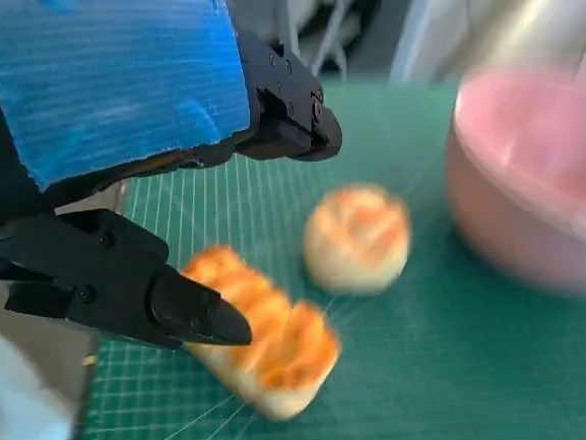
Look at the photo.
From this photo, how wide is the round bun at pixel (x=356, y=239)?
7 cm
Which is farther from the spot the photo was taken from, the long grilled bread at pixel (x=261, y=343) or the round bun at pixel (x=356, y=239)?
the round bun
